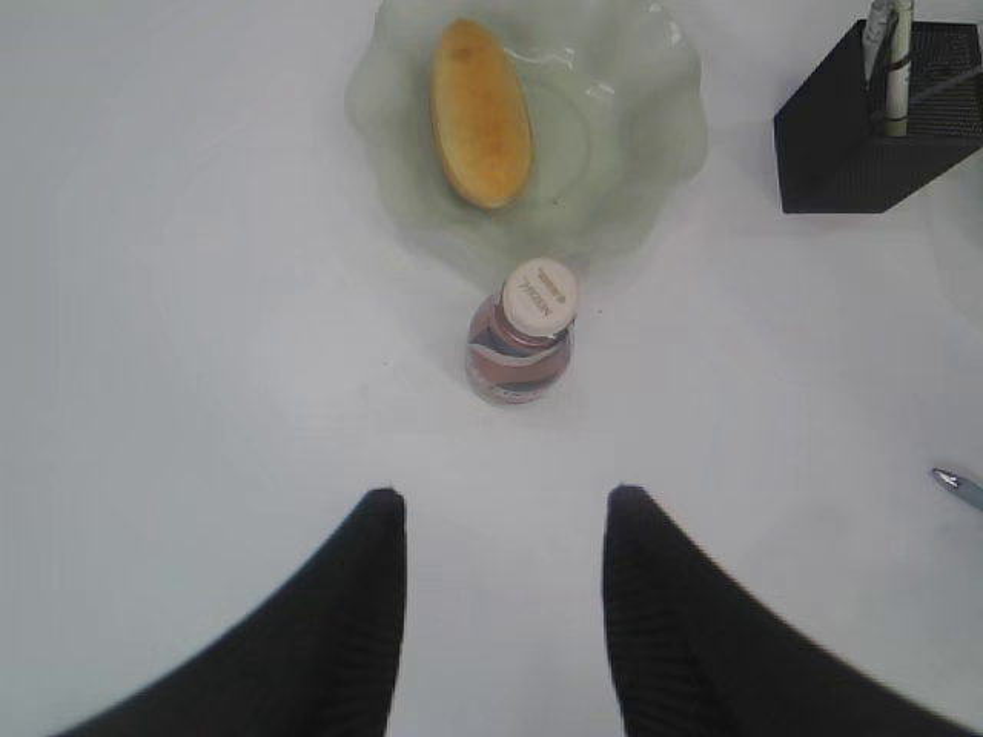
Question: Estimate the camera's range to the bread at (483, 131). I need it in centimetres. Answer in JSON.
Answer: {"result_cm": 44.1}

Question: How do I get my jaws over to the pen holder at (840, 165)? Need all three directions. I need it in centimetres. Answer in JSON. Count right and up and forward as positive.
Answer: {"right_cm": 19.9, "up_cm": 1.0, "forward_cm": 35.2}

Question: Is the bread at (483, 131) right of the gripper or left of it? Answer in JSON.
Answer: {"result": "left"}

Question: In the wrist cam view, is the bread at (483, 131) up or down from where the gripper points, and by how much? I need it in centimetres. Answer in JSON. Use signs: + is up.
Answer: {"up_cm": 3.0}

